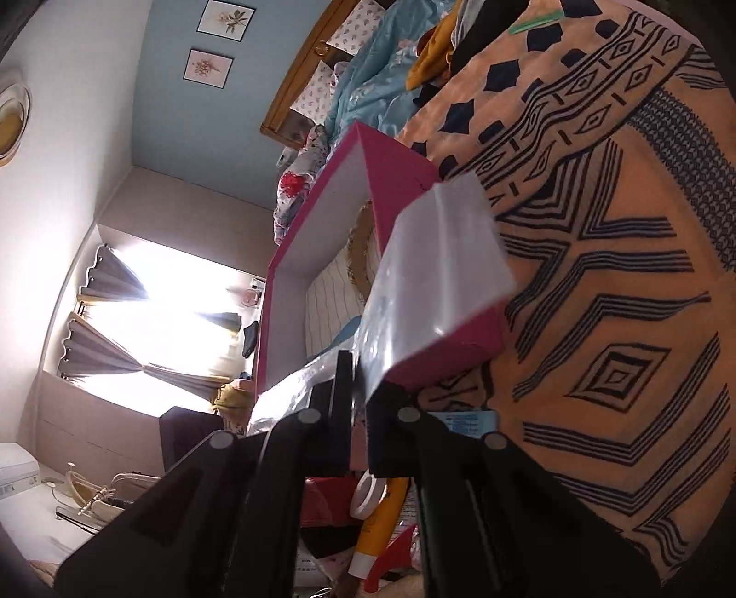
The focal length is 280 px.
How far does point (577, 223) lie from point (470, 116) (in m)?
0.198

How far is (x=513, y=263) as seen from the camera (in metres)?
0.189

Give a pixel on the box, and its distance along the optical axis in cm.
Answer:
(321, 215), 37.5 cm

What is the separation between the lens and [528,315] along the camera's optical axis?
0.167 m

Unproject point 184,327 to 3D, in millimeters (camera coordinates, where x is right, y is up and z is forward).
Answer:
(-1634, -368, 2316)

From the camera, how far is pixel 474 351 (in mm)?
171

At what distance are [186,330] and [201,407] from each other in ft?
2.432

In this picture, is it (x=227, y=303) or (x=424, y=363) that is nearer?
(x=424, y=363)

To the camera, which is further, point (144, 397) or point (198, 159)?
point (198, 159)

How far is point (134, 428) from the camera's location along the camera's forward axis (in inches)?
61.84

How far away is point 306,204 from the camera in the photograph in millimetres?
358

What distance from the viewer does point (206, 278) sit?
98.65 inches

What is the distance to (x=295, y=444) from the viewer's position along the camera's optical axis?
0.067 m

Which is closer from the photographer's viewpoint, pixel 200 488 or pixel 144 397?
pixel 200 488

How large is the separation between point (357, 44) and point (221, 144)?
158.9 centimetres

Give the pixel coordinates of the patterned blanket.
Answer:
(620, 275)

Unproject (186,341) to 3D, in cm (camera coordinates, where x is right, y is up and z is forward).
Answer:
(-160.0, -49.5, 229.3)

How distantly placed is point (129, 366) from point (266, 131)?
2.394 m

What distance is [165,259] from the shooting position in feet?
7.431
